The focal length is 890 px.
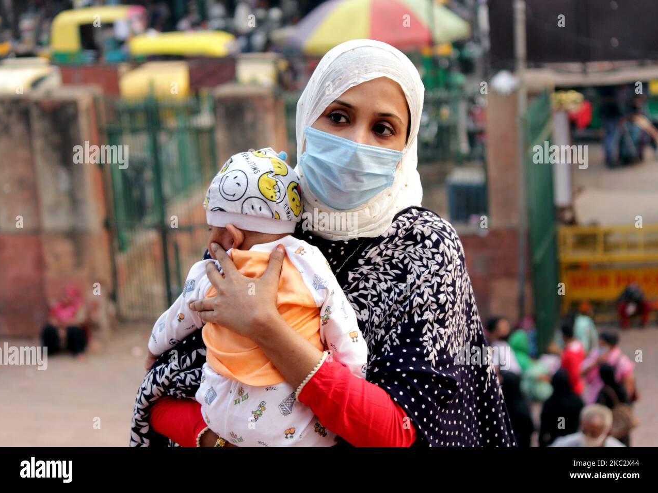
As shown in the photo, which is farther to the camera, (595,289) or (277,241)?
(595,289)

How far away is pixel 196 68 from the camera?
10806 millimetres

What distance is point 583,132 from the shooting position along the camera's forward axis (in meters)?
15.9

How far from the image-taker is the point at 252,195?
1839mm

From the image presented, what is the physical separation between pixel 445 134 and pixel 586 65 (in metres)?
1.63

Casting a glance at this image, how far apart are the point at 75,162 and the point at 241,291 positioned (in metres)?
7.15

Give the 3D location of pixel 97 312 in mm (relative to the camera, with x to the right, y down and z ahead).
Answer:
(-2267, 649, 8721)

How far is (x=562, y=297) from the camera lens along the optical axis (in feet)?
28.2

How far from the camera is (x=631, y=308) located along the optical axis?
844cm

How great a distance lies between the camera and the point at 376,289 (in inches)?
75.9

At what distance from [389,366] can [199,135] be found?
7.17 metres

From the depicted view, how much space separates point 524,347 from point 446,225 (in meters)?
5.40

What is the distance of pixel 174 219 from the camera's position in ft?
26.6

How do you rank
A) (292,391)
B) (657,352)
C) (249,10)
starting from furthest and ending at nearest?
(249,10), (657,352), (292,391)

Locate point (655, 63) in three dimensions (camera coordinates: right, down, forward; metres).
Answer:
(3.37, -1.89, 9.18)

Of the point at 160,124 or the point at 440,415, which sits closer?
the point at 440,415

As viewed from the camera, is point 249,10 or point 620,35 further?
point 249,10

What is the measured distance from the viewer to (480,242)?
27.0ft

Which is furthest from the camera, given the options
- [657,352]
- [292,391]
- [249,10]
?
[249,10]

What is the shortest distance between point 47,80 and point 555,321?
219 inches

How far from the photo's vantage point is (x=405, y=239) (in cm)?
197

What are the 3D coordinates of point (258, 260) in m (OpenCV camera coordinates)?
(-0.15, 0.03, 1.84)

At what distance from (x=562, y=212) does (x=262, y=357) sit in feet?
27.1
